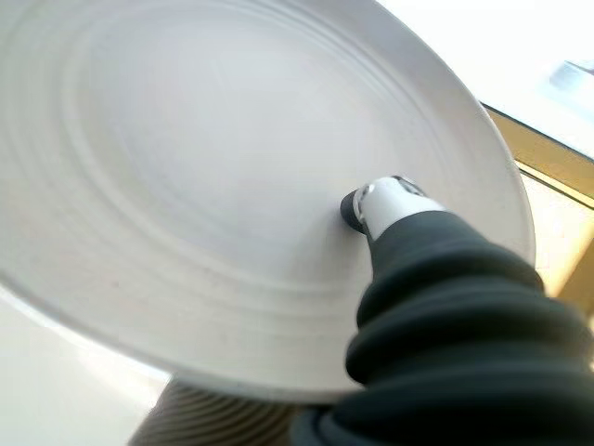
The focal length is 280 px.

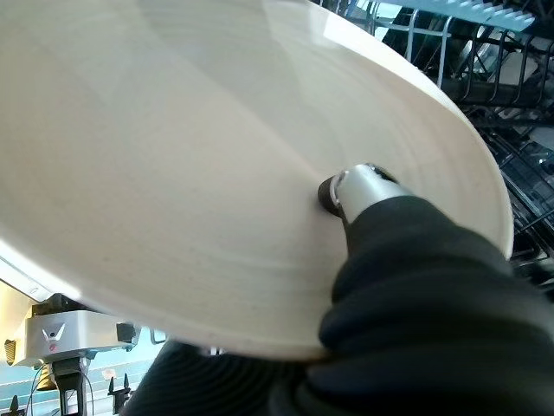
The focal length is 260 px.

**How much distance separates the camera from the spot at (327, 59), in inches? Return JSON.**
{"answer_in": 6}

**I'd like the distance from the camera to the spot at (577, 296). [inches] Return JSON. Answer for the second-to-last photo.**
{"answer_in": 19}

